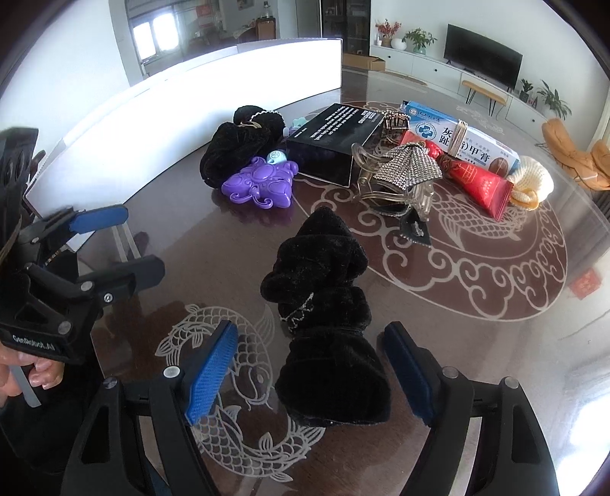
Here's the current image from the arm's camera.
Question: What is the depth value of the surface at (292, 226)?
A) 7.6cm B) 16.4cm
Answer: B

Question: What is the depth value of the surface at (322, 266)?
A) 18.4cm B) 9.5cm C) 4.9cm D) 35.5cm
Answer: B

Question: What is the depth value of the surface at (106, 253)?
A) 10.1cm B) 16.3cm
Answer: B

Question: What is the depth value of the surface at (341, 387)?
A) 4.2cm B) 10.8cm C) 17.3cm D) 6.7cm
Answer: D

Question: What is the depth value of the surface at (138, 386)?
A) 10.8cm B) 6.0cm
Answer: B

